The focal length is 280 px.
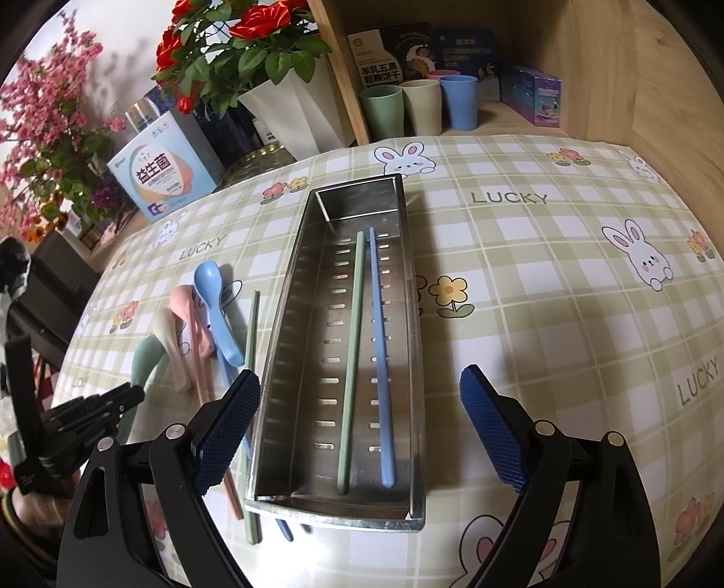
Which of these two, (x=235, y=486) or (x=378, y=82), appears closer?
(x=235, y=486)

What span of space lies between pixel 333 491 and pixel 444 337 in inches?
5.08

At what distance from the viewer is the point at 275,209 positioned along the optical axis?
0.356 m

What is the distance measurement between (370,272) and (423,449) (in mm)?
158

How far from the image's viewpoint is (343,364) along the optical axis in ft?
0.651

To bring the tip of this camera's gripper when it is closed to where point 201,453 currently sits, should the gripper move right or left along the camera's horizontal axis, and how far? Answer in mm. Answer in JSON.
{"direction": "left", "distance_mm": 46}

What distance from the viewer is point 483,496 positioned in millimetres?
122

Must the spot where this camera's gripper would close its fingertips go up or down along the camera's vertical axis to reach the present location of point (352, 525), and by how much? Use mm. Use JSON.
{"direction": "down", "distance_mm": 70}

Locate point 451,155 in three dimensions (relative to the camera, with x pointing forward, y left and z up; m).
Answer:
(0.333, -0.130, 0.199)

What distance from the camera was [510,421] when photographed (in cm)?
7.2

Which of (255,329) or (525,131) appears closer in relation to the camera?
(255,329)

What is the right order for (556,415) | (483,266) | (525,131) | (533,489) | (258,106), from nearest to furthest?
1. (533,489)
2. (556,415)
3. (483,266)
4. (258,106)
5. (525,131)

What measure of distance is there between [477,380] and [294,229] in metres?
0.272

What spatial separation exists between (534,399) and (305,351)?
0.168 metres

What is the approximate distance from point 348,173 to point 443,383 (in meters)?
0.309

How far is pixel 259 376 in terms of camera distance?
21.1cm

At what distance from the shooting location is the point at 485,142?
34.2 cm

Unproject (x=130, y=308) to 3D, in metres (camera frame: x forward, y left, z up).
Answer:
(0.339, 0.362, -0.012)

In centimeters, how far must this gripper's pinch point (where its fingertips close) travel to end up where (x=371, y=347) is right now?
7.2

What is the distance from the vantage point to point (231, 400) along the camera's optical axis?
0.087m

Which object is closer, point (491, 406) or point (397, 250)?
point (491, 406)

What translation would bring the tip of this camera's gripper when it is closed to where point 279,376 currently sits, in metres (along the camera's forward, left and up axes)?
(0.042, 0.051, -0.012)

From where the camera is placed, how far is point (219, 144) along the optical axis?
566 millimetres

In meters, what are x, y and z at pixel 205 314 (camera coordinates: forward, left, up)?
(0.272, 0.164, -0.015)

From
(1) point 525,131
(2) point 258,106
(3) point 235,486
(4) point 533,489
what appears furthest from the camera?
(1) point 525,131

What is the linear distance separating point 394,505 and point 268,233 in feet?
1.020

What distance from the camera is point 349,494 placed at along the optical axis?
143 mm
